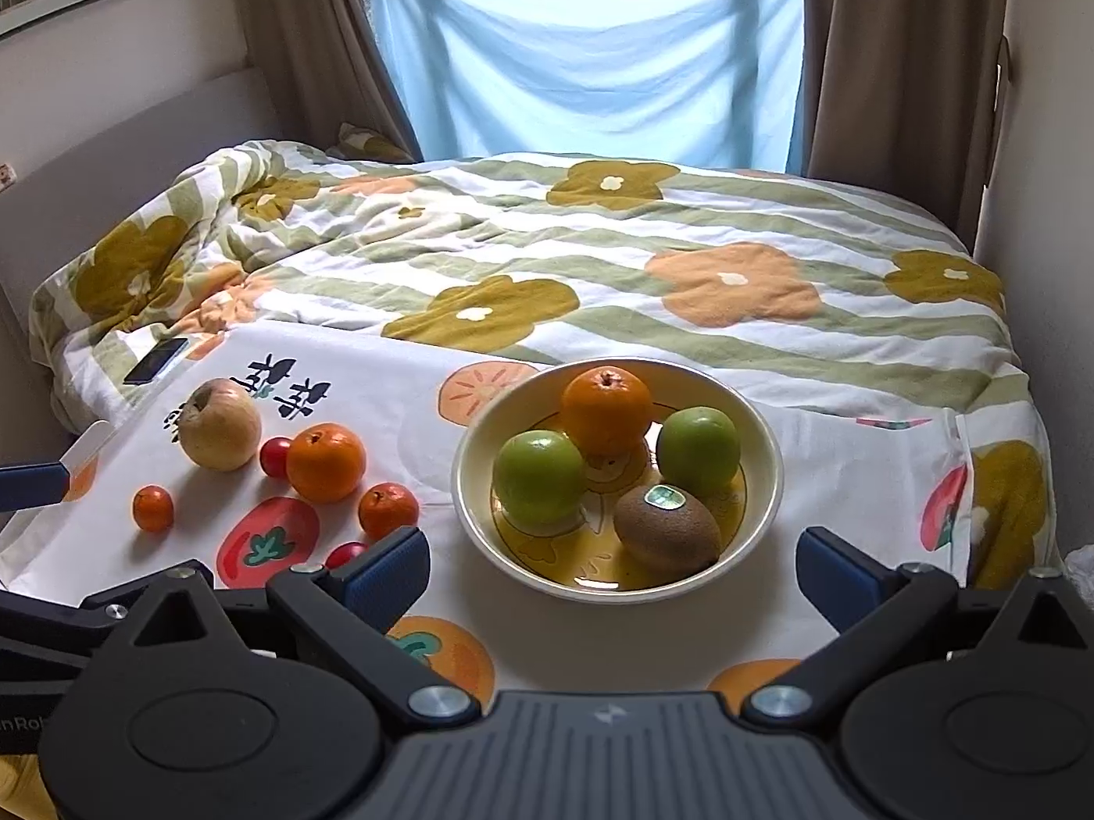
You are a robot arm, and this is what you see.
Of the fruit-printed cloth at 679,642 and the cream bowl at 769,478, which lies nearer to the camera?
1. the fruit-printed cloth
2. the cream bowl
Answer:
1
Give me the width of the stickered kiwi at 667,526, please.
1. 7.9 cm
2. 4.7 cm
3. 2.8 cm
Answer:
2
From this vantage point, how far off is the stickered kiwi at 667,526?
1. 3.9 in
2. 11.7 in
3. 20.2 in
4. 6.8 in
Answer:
2
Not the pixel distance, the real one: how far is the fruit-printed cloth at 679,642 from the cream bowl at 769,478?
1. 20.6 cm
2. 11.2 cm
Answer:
2
